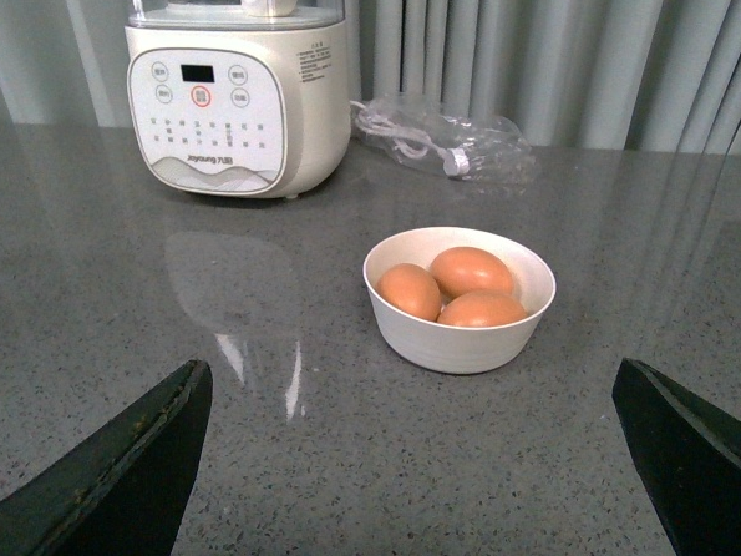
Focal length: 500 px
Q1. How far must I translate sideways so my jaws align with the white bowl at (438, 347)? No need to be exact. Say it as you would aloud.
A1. Right by three centimetres.

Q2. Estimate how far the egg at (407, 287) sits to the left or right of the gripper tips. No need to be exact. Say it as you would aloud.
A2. Right by two centimetres.

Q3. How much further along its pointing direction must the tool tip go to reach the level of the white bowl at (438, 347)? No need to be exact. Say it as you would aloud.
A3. Fourteen centimetres.

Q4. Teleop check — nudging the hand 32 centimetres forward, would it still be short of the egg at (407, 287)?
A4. Nope.

